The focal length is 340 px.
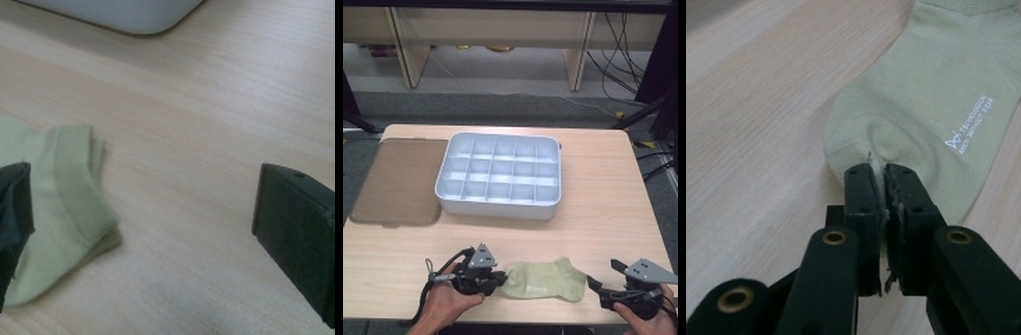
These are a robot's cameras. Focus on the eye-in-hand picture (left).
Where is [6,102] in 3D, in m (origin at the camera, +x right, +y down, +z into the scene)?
(-0.111, -0.045, 0.217)

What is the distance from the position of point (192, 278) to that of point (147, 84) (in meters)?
0.14

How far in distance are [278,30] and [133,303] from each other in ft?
0.77

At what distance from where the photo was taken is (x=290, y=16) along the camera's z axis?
0.29 meters

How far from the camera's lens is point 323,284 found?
3.14 inches

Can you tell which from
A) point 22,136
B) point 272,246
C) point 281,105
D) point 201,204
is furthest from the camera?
point 281,105

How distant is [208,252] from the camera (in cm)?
15.8

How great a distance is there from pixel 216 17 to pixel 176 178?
0.560 ft

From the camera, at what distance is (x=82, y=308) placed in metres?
0.14

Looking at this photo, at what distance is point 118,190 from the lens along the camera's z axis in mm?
176

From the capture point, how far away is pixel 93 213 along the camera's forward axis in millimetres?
162

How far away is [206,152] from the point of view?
195 mm

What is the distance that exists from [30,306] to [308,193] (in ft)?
0.39

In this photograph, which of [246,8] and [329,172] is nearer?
[329,172]

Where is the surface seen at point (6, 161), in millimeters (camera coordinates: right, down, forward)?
(-94, -4, 184)

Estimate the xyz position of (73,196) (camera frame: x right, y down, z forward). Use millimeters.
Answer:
(-49, 15, 169)

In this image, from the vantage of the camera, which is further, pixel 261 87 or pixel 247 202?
pixel 261 87

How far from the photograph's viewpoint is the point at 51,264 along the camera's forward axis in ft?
0.49

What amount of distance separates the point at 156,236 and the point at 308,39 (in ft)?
0.65

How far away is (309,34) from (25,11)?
0.801ft

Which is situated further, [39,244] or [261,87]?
[261,87]

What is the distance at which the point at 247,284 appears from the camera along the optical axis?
15.0cm

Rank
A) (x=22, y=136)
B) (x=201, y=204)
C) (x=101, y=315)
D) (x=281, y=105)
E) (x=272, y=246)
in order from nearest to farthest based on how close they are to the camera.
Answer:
(x=272, y=246)
(x=101, y=315)
(x=201, y=204)
(x=22, y=136)
(x=281, y=105)
